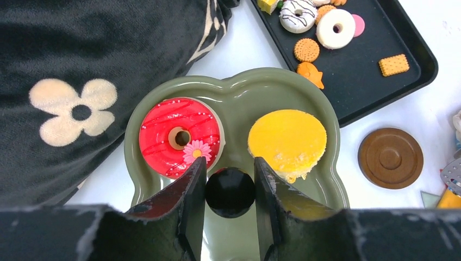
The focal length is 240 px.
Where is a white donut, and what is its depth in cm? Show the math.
Pixel: (338, 18)
Edges: (316, 29), (354, 29)
Span in the image = 354 - 316 = 38 px
True span: about 6.8 cm
Distance from the camera = focal length * true span / span in the image = 240 * 6.8 / 38 = 42.9 cm
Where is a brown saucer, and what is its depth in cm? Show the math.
Pixel: (391, 160)
Edges: (359, 153), (422, 163)
Span in the image = sqrt((422 - 359)^2 + (163 - 153)^2) = 64 px
True span: about 11.0 cm
Distance from the camera = focal length * true span / span in the image = 240 * 11.0 / 64 = 41.2 cm
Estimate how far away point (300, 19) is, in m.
0.435
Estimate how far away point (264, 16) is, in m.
0.468
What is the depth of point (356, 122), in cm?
43.7
